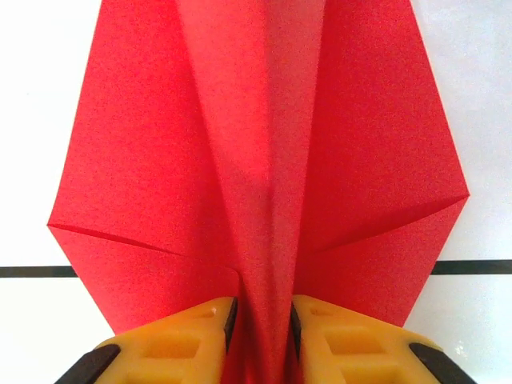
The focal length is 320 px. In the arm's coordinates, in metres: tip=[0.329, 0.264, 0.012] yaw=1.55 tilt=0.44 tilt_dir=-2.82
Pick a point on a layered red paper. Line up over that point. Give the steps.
Layered red paper: pixel (317, 184)
Where the gripper would land: (262, 312)
Offset right in the picture ~ 0.016 m
Offset up in the picture ~ 0.037 m
Picture right, in the arm's axes = (cos(yaw), sin(yaw)) = (cos(1.55), sin(1.55)) = (0.021, 1.000)
Picture up, in the arm's axes = (-sin(yaw), cos(yaw)) = (-1.000, 0.021)
Move = offset right * picture right + offset up * picture up = 0.016 * (0.021, 1.000) + 0.037 * (-1.000, 0.021) = (-0.037, 0.017) m
New position = tip + move = (0.329, 0.264) + (-0.037, 0.017) = (0.292, 0.281) m
Length of the move = sqrt((-0.037)**2 + 0.017**2) = 0.041 m
Already lined up (within 0.02 m)? 0.041 >= 0.02, so no
